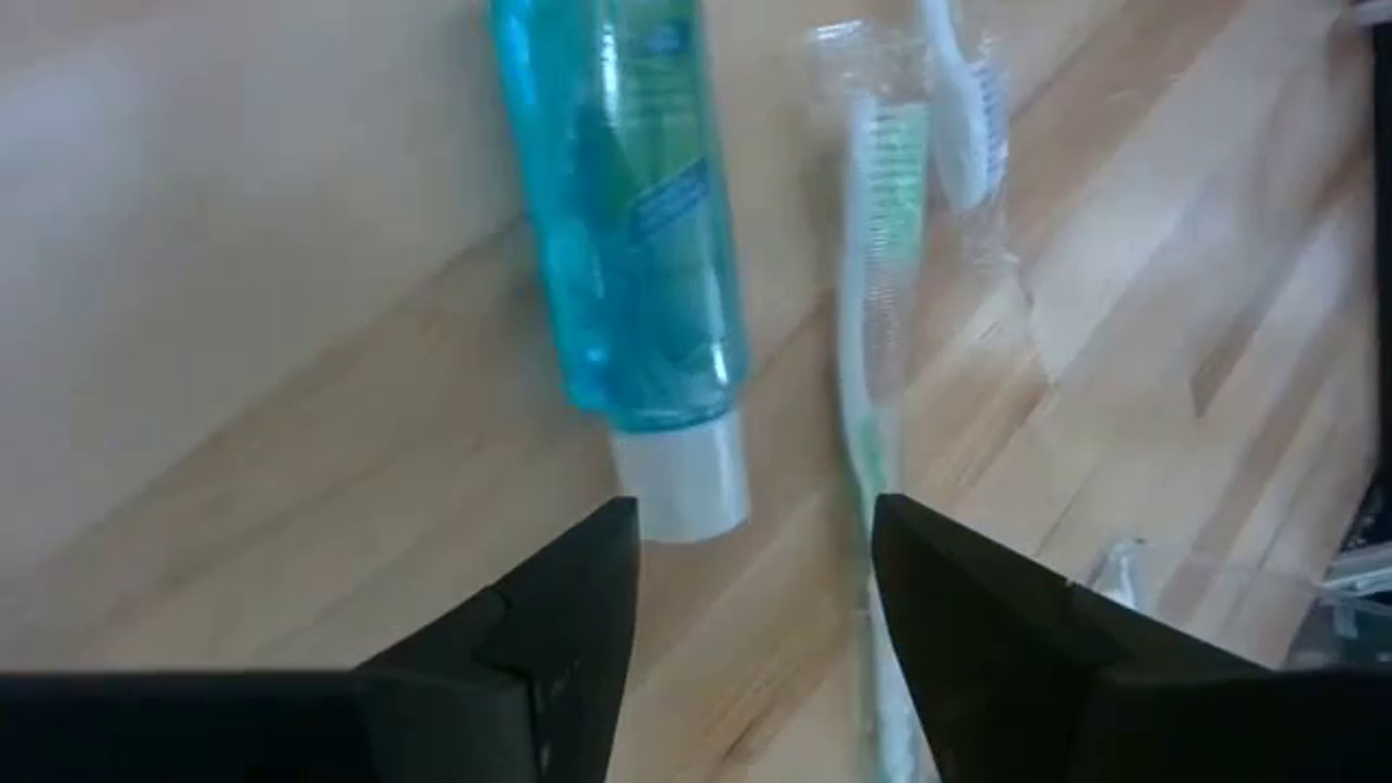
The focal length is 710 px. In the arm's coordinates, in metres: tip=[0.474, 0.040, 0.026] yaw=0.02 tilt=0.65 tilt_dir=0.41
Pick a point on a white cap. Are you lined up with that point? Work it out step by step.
White cap: pixel (679, 466)
Going straight down, the gripper lands at: (691, 494)
Offset right in the picture ≈ -0.003 m
Offset up in the picture ≈ 0.005 m
Picture right, in the arm's axes = (cos(yaw), sin(yaw)) = (cos(0.02), sin(0.02)) = (1.000, 0.020)
Picture up, in the arm's axes = (-sin(yaw), cos(yaw)) = (-0.020, 1.000)
Move = offset right × picture right + offset up × picture up = -0.003 × (1.000, 0.020) + 0.005 × (-0.020, 1.000) = (-0.003, 0.005) m
Target = tip + move = (0.474, 0.040) + (-0.003, 0.005) = (0.471, 0.045) m
Length of the move = √((-0.003)² + 0.005²) = 0.006 m
Lined up (within 0.02 m)? 0.006 < 0.02, so yes
